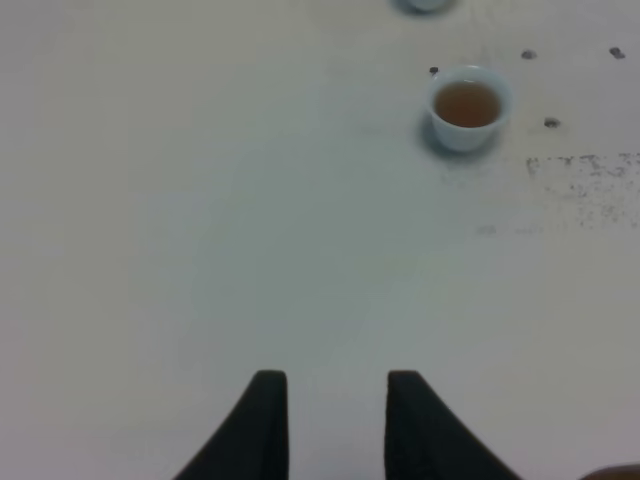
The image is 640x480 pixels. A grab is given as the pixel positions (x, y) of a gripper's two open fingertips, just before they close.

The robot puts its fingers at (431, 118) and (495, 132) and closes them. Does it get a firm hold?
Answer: No

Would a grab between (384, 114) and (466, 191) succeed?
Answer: No

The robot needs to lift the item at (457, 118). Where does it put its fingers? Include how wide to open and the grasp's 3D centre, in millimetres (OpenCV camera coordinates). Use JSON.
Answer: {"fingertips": [[406, 116], [521, 135]], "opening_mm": 79, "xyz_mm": [95, -82, 423]}

